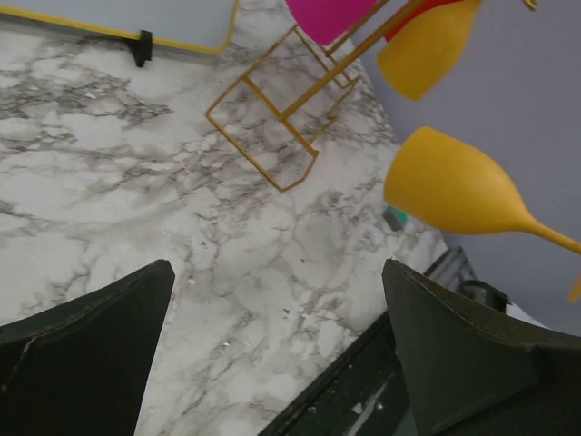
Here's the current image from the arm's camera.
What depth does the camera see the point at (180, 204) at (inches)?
15.8in
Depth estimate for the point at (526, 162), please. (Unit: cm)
72.0cm
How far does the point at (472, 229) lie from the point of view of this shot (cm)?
29.8cm
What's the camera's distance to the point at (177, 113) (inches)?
17.3in
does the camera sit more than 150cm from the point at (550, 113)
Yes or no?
no
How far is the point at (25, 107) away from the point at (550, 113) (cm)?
82.3cm
